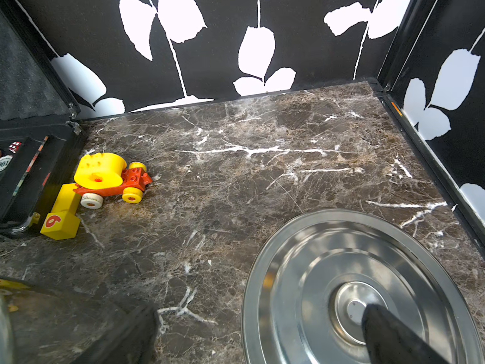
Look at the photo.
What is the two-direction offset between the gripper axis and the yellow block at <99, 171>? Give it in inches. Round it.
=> You'd move 9 inches to the left and 1 inch down.
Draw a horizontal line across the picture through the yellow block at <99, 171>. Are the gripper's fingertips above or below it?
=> The gripper's fingertips appear below the yellow block at <99, 171> in the picture.
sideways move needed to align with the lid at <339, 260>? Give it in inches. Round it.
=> Probably 4 inches to the right.
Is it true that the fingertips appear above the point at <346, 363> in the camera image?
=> Yes.
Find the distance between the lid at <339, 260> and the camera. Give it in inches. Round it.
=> Depth: 11 inches.
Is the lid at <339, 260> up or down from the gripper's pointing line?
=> In the gripper's own frame, the vertical direction toward the lid at <339, 260> is down.
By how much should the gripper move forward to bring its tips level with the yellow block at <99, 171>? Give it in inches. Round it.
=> Approx. 9 inches.
